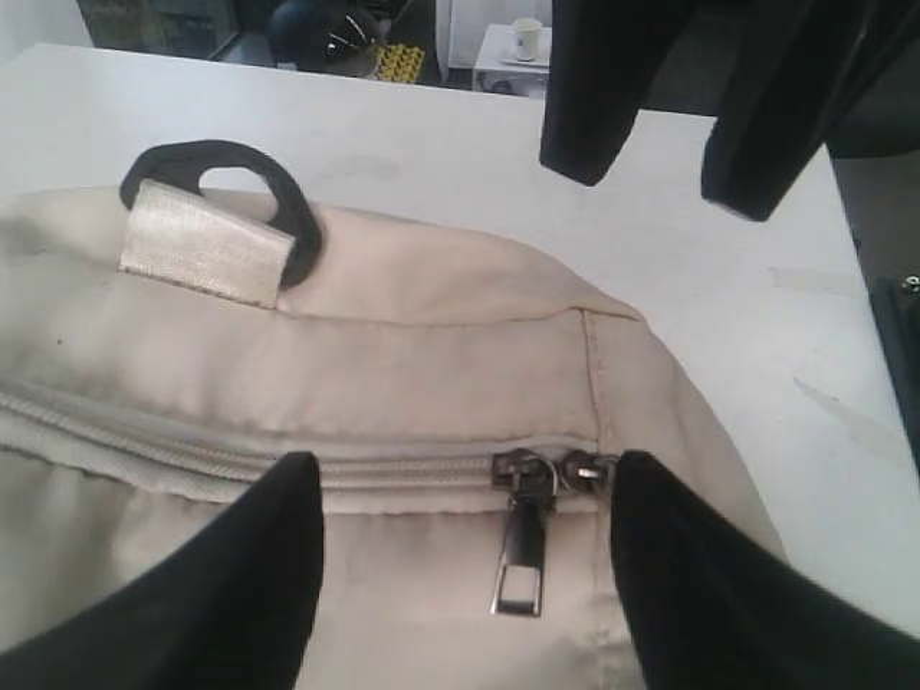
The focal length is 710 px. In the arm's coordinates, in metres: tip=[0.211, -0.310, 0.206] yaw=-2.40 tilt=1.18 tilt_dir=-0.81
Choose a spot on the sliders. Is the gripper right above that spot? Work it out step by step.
Sliders: at (523, 472)
Where the gripper would land: (473, 607)
Offset right in the picture ≈ 0.011 m
Offset up in the picture ≈ 0.022 m
Picture right, in the arm's axes = (cos(yaw), sin(yaw)) = (cos(-2.40), sin(-2.40)) = (-0.737, -0.675)
Picture up, in the arm's axes = (-sin(yaw), cos(yaw)) = (0.675, -0.737)
Move = offset right · picture right + offset up · picture up = 0.011 · (-0.737, -0.675) + 0.022 · (0.675, -0.737) = (0.007, -0.024) m
Goal = tip + move = (0.211, -0.310) + (0.007, -0.024) = (0.218, -0.334) m
Length of the move = √(0.007² + (-0.024)²) = 0.025 m
Lined up (within 0.02 m)? 0.025 ≥ 0.02, so no
